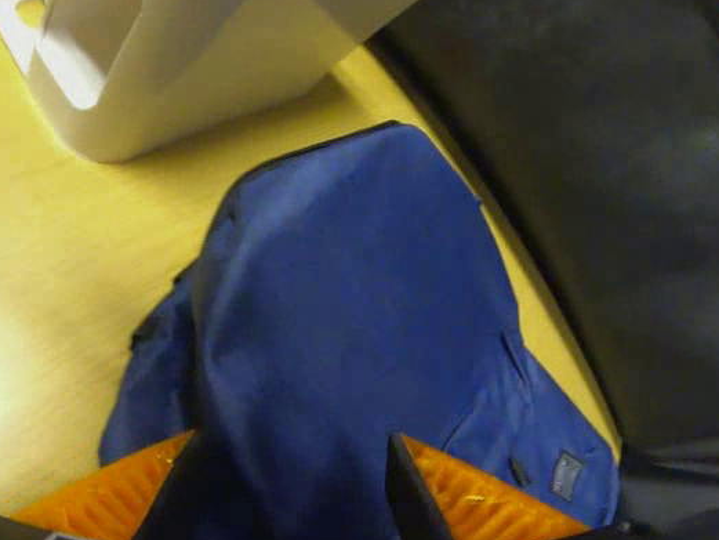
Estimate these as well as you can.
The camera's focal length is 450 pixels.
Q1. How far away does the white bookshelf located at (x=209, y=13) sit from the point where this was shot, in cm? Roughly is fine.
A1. ~12 cm

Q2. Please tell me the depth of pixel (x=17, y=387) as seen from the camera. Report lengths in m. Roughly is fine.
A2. ~0.13 m

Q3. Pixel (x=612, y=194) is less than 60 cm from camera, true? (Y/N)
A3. Y

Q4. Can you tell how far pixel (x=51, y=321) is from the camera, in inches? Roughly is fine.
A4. ~6 in

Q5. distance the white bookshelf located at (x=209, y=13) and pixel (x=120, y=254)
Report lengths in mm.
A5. ~121 mm

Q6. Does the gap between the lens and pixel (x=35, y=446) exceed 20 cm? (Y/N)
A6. N

